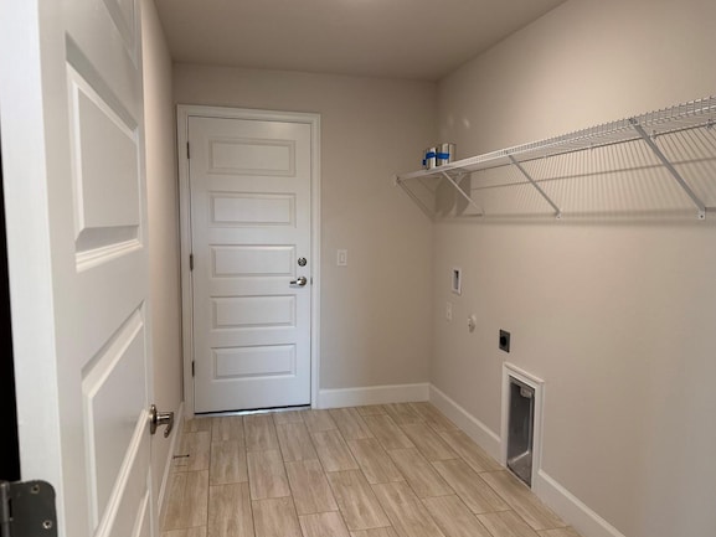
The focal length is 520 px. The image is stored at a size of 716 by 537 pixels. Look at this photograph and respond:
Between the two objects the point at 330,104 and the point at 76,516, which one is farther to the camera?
the point at 330,104

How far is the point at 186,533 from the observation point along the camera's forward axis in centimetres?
234

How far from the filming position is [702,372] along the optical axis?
1752mm

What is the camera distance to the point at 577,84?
236 cm

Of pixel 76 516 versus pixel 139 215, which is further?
pixel 139 215

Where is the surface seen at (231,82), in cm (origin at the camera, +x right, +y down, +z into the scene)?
(-86, -127, 362)

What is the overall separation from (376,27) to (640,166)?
159 centimetres

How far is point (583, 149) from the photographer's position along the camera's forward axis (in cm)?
225

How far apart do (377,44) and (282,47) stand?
1.90 feet

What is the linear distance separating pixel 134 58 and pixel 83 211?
569 millimetres

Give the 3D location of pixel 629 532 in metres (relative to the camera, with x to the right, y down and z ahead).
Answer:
(1.10, 1.07, 2.08)

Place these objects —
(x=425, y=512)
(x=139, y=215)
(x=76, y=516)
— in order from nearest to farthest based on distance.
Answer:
(x=76, y=516)
(x=139, y=215)
(x=425, y=512)

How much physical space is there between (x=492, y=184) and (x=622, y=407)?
57.9 inches

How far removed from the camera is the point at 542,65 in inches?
103

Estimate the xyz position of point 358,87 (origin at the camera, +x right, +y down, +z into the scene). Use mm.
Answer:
(1, -1310, 3818)

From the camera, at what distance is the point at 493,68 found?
3094mm

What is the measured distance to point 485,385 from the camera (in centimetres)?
322

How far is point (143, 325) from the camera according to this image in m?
1.11

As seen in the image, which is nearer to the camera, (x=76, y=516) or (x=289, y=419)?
(x=76, y=516)

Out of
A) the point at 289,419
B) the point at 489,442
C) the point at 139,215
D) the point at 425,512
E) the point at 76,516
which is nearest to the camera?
the point at 76,516

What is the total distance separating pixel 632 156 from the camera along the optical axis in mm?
2052

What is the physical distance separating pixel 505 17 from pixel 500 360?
6.05 feet

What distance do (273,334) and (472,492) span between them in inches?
71.5
